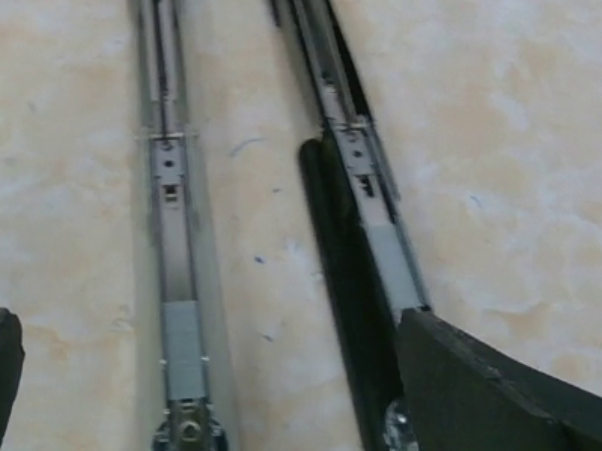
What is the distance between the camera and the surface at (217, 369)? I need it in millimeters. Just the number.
253
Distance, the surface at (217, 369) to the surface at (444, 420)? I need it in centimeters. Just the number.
14.5
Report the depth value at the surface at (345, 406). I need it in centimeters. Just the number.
25.4
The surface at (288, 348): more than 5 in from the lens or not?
Yes
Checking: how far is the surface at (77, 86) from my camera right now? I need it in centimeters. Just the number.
30.8
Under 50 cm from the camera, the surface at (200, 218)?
Yes
